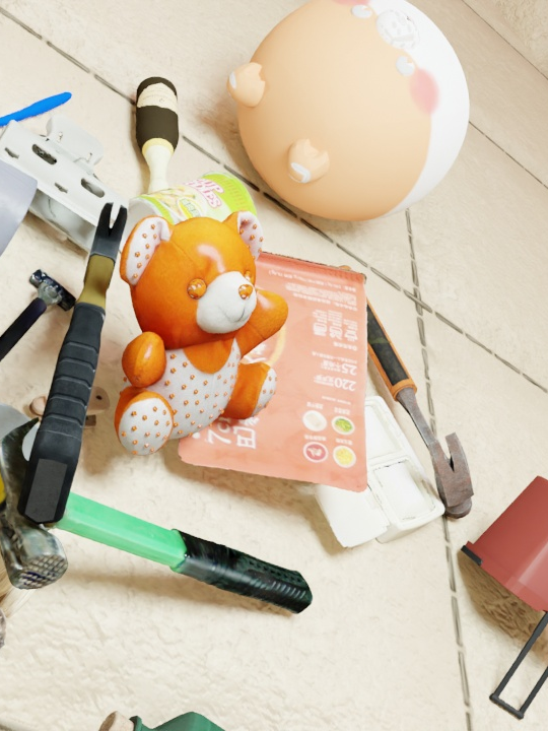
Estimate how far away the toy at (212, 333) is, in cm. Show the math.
Opposite edges: (152, 216), (152, 454)
Real span parallel to the image plane ≈ 17.6 cm
Span in the image = 454 - 216 = 238 px
Focal length ≈ 930 px
Distance from the camera = focal length × real span / span in the image = 930 × 17.6 / 238 = 68.8 cm
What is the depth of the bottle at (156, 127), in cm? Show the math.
Opposite edges: (154, 76), (159, 190)
Real span parallel to the image plane ≈ 11.9 cm
Span in the image = √((159 - 154)² + (190 - 76)²) = 114 px
Distance from the camera = focal length × real span / span in the image = 930 × 11.9 / 114 = 97.1 cm
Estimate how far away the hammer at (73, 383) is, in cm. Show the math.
Opposite edges: (125, 207), (34, 523)
Real span parallel to the image plane ≈ 21.8 cm
Span in the image = √((125 - 34)² + (523 - 207)²) = 329 px
Distance from the camera = focal length × real span / span in the image = 930 × 21.8 / 329 = 61.6 cm
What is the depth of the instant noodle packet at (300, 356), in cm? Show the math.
Opposite edges: (272, 252), (272, 476)
Real span parallel to the image plane ≈ 19.7 cm
Span in the image = 476 - 252 = 224 px
Distance from the camera = focal length × real span / span in the image = 930 × 19.7 / 224 = 81.8 cm
